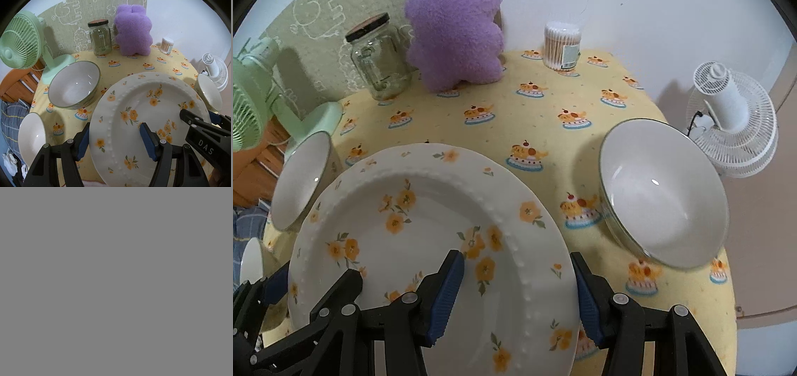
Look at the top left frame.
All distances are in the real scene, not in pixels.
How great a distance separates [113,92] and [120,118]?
1.48 inches

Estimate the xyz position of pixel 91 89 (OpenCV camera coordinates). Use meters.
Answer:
(-0.061, -0.026, 0.205)

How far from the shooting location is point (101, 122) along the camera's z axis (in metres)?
0.10

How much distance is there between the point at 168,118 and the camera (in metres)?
0.13

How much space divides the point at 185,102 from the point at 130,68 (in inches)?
7.59

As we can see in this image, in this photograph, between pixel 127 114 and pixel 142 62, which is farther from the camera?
pixel 142 62

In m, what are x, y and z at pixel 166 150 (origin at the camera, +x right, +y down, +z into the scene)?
(0.044, 0.044, 0.060)

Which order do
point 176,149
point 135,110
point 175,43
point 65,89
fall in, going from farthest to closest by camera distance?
point 175,43
point 65,89
point 135,110
point 176,149

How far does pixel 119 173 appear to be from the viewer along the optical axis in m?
0.07

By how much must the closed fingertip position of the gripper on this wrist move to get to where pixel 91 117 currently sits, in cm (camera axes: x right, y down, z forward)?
(-5.8, 0.4, 6.5)

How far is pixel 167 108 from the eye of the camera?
0.14 metres

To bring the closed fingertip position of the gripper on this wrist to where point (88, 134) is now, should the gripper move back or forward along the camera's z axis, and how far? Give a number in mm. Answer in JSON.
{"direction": "back", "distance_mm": 33}

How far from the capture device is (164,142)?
2.80 inches

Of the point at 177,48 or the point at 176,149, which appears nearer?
the point at 176,149

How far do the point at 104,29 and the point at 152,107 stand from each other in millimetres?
278

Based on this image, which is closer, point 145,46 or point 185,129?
point 185,129

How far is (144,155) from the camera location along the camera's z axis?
104 mm

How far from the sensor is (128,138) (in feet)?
0.37

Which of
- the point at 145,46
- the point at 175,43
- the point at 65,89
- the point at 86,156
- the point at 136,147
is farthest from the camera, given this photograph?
the point at 175,43

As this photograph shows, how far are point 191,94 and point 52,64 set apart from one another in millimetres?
435

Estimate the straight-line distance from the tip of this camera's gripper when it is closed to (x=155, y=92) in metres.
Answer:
0.08

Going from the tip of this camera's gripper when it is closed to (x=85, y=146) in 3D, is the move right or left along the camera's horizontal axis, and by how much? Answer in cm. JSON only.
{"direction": "left", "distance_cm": 3.4}

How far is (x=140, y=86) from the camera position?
0.429ft

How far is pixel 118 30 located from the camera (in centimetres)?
24.8

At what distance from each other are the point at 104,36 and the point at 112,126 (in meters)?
0.28

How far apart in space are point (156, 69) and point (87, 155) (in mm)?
311

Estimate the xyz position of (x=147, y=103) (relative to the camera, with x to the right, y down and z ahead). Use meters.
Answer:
(0.050, 0.005, 0.139)
